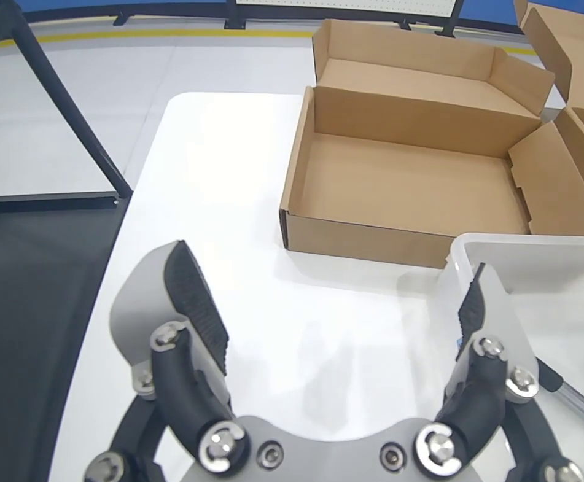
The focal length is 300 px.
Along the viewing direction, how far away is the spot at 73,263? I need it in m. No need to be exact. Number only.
0.55

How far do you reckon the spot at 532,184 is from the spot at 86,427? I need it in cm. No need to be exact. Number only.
54

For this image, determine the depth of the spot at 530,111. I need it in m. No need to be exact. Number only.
0.38

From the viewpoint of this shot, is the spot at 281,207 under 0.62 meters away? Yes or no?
Yes.

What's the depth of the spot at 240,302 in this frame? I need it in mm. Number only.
294

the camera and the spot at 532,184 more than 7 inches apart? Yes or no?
Yes.

